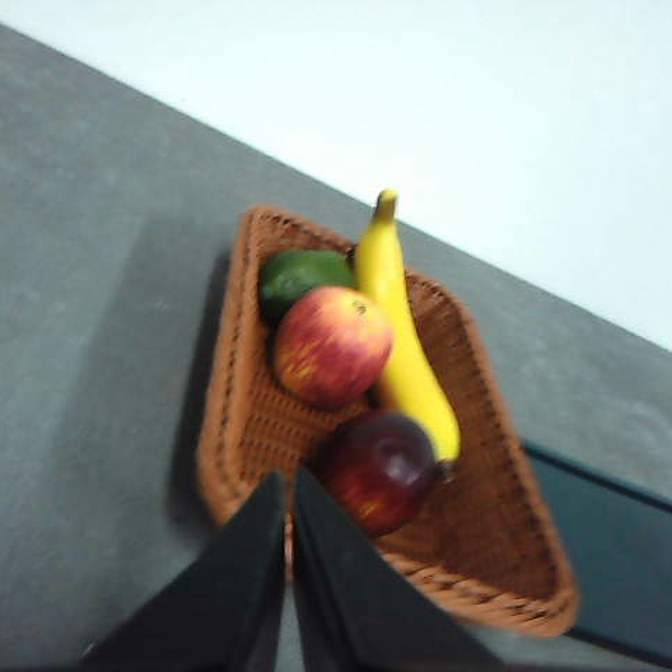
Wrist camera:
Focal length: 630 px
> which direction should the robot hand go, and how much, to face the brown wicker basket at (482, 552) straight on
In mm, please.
Right: 103 mm, then down: 158 mm
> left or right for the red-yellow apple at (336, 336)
Right
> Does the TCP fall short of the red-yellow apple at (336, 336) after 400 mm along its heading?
No
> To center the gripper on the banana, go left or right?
Right
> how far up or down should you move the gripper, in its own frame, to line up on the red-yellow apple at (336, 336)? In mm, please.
Down: 56 mm
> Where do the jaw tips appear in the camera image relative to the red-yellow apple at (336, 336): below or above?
Below
